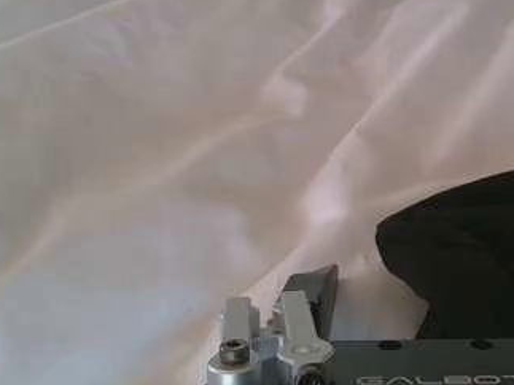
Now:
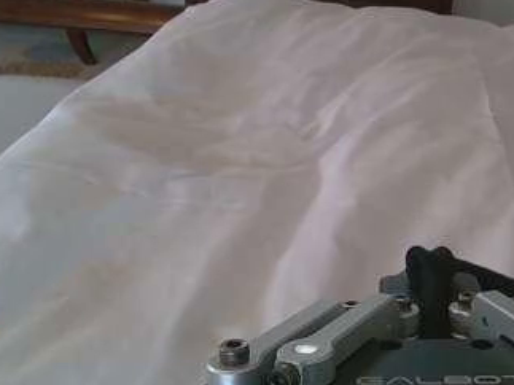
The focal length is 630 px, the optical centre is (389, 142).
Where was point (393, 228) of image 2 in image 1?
out of view
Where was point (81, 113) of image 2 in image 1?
out of view
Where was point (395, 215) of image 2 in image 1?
out of view
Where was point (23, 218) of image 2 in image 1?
out of view
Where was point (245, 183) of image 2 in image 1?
out of view
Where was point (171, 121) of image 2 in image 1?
out of view
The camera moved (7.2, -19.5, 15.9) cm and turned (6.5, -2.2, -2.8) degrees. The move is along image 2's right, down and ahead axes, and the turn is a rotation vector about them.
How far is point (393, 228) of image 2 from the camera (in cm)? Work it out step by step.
Match in image 1: out of view, so can't triangulate
Estimated depth: about 51.1 cm
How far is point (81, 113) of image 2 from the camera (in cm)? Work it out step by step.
Match in image 1: out of view, so can't triangulate
Estimated depth: about 63.0 cm
